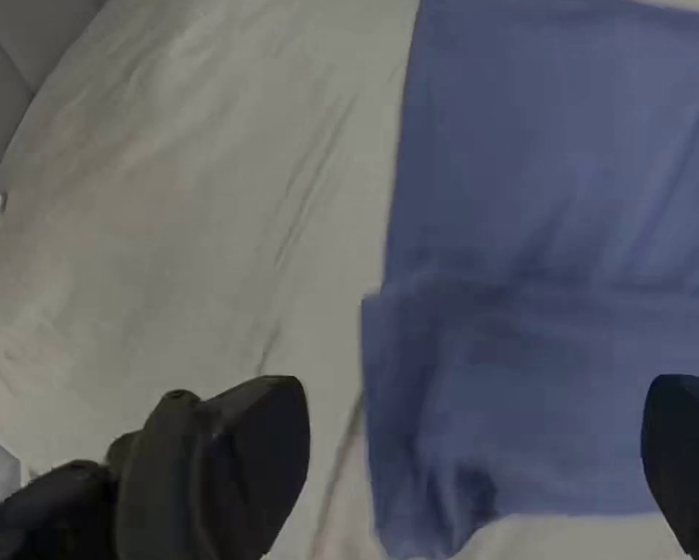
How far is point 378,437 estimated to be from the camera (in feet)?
0.597

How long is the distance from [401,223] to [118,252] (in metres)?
0.192

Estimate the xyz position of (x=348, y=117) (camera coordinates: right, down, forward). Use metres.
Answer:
(-0.004, -0.102, 0.253)

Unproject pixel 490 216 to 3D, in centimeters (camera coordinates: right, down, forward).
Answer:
(7.3, -3.3, 20.7)

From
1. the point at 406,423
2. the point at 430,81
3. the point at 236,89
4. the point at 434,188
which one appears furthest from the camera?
the point at 236,89

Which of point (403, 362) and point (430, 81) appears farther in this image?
point (430, 81)

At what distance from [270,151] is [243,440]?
209 millimetres

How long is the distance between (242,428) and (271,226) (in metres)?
0.167

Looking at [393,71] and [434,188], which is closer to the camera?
[434,188]

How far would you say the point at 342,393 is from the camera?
0.652 ft

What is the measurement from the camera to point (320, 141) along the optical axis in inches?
9.91

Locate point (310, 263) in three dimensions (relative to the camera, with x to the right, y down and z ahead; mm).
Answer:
(-21, -8, 225)

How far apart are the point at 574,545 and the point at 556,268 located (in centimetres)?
13.7

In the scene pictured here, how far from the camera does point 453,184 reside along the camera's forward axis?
8.61 inches

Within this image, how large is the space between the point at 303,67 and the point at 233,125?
0.066 meters

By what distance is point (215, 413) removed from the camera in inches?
3.36

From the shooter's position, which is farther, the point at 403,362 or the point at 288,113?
the point at 288,113

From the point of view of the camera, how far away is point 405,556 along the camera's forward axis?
162 millimetres

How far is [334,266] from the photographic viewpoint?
22.2cm

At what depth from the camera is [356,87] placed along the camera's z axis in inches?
10.27

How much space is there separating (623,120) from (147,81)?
382 millimetres

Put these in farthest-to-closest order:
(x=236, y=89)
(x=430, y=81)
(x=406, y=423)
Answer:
(x=236, y=89) > (x=430, y=81) > (x=406, y=423)

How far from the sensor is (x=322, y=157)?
248 millimetres
